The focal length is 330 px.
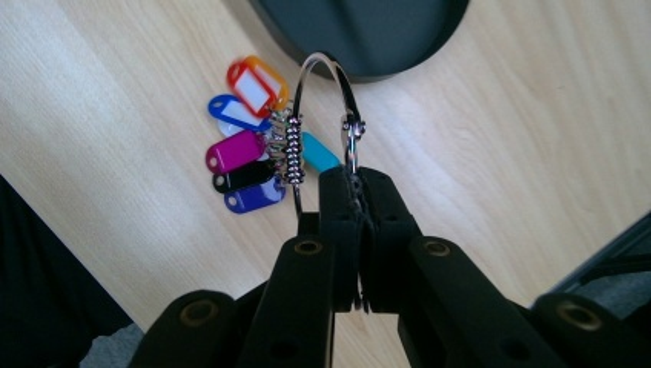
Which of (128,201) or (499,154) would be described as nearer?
(128,201)

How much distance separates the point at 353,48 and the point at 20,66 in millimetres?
217

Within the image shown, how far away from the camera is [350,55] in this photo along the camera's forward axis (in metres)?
0.246

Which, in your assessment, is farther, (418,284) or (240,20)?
(240,20)

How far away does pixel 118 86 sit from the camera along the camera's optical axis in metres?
0.220

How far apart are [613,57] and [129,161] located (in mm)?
409

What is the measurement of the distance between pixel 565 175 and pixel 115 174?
368mm

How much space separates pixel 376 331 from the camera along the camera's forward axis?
282 mm

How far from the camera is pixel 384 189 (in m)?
0.099

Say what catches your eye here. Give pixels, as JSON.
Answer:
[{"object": "metal key ring", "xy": [323, 69]}]

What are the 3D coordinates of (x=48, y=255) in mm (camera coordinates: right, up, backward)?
(-210, -55, -252)

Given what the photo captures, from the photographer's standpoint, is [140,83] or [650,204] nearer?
[140,83]

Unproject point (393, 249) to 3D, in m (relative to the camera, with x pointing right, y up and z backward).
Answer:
(0.017, -0.016, -0.080)

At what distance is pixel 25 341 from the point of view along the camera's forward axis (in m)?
0.252

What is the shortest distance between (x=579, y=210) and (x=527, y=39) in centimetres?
16.5

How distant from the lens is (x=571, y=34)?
0.933 feet

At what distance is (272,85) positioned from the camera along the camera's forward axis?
0.230m

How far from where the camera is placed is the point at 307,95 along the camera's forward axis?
0.244 meters
